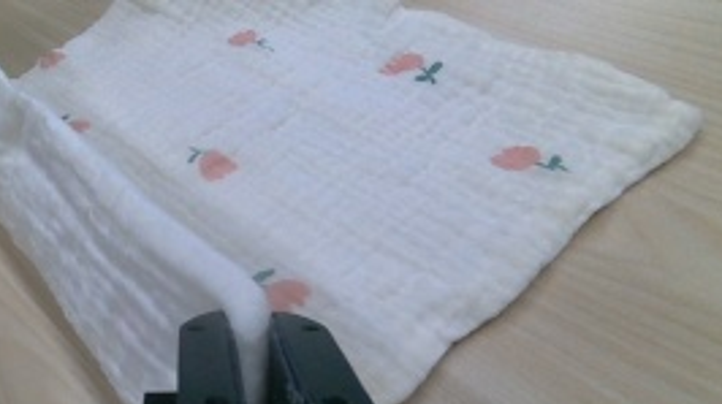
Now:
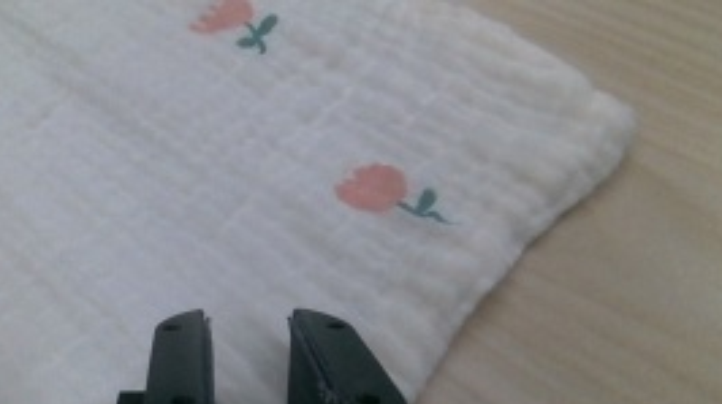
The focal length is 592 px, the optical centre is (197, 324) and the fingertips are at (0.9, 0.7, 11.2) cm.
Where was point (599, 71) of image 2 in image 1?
[675, 85]
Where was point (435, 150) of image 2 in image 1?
[559, 137]
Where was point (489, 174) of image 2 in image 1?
[597, 149]
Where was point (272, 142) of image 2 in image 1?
[444, 136]
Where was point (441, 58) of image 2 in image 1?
[561, 84]
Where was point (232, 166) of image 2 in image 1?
[417, 149]
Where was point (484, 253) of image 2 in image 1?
[595, 189]
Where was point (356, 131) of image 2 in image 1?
[502, 128]
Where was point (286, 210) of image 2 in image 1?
[456, 170]
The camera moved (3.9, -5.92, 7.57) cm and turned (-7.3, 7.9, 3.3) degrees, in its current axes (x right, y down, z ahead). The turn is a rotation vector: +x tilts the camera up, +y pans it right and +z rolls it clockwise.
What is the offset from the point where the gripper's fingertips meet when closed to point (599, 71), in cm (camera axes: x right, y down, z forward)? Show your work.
Same point in image 1: (675, 85)
Lens distortion: small
Without the rotation = (675, 85) rotated by (7.3, -7.9, -3.3) degrees = (561, -5)
Disparity in y = -5 - 71 = -76 px
Pixels from centre = -5 - 324 = -329 px
Depth = (focal length · move down - pixels from centre · move ahead) / disparity = (592 · (-5.92) - (-329) · 7.57) / (-76) = (-3504.64 - (-2490.53)) / (-76) = -1014.11 / (-76) = 13.3 cm
Right of the camera = (x - centre x) · depth / focal length = (599 - 197) · 13.3 / 592 = 9.0 cm
Down from the camera = (y - centre y) · depth / focal length = (71 - 324) · 13.3 / 592 = -5.7 cm
Offset = (right, down, depth) - fingertips = (9.0, -5.7, 13.3) - (0.9, 0.7, 11.2) = (8.1, -6.4, 2.1) cm
Is that point where the fingertips would close? no
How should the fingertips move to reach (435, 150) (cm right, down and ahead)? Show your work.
Same point in image 1: (559, 137)
Lens distortion: small
Without the rotation = (559, 137) rotated by (7.3, -7.9, -3.3) degrees = (457, 49)
Disparity in y = 49 - 150 = -101 px
Pixels from centre = 49 - 324 = -275 px
Depth = (focal length · move down - pixels from centre · move ahead) / disparity = (592 · (-5.92) - (-275) · 7.57) / (-101) = (-3504.64 - (-2081.75)) / (-101) = -1422.89 / (-101) = 14.1 cm
Right of the camera = (x - centre x) · depth / focal length = (435 - 197) · 14.1 / 592 = 5.7 cm
Down from the camera = (y - centre y) · depth / focal length = (150 - 324) · 14.1 / 592 = -4.1 cm
Offset = (right, down, depth) - fingertips = (5.7, -4.1, 14.1) - (0.9, 0.7, 11.2) = (4.8, -4.8, 2.9) cm
Is that point where the fingertips would close? no
